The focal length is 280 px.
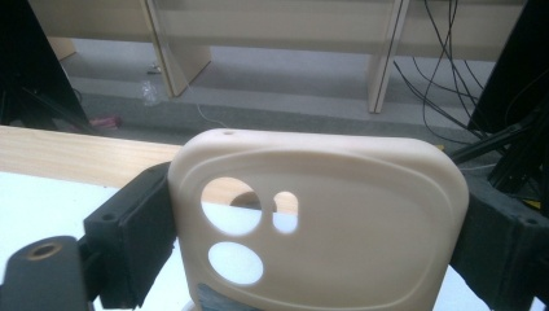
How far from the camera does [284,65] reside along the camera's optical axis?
2.060m

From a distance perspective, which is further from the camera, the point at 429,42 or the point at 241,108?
the point at 241,108

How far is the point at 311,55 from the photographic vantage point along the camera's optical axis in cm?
219.9

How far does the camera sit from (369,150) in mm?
70

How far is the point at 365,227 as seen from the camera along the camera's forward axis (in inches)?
3.03

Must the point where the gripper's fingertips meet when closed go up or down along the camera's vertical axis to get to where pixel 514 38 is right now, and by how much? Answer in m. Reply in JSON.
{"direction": "up", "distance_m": 0.398}

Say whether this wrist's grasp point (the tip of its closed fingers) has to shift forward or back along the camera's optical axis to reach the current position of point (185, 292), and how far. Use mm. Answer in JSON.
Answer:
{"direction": "forward", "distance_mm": 101}

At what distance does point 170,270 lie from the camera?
22.6 centimetres

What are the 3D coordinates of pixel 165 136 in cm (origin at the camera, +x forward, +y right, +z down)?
(144.1, -55.8, -10.4)

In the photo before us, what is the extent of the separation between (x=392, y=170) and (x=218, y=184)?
0.871 ft

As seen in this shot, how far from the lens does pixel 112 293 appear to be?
0.069m

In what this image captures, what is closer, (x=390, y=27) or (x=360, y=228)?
(x=360, y=228)

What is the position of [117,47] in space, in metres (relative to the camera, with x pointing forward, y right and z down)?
(2.332, -1.310, -0.917)

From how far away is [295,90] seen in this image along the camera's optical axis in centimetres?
178.6

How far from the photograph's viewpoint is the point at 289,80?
1877 mm

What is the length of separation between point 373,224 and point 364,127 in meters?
1.501

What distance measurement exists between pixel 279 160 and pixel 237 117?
4.987ft

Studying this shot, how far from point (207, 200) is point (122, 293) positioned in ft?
0.755

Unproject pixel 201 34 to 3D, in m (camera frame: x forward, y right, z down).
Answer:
(1.477, -0.383, -0.647)

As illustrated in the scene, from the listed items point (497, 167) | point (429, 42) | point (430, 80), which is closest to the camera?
point (497, 167)

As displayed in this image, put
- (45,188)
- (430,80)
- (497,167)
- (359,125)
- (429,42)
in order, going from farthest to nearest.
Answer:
(430,80) > (359,125) > (429,42) > (497,167) > (45,188)

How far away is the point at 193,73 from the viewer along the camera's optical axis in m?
1.872

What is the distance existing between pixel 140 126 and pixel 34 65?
500 mm

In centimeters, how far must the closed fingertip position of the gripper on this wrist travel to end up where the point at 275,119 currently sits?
144.6

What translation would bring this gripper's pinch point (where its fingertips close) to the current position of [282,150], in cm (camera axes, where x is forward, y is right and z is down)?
(-3.9, -0.7, -1.0)

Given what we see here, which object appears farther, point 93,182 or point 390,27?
point 390,27

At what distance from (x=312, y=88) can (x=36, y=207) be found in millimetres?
1678
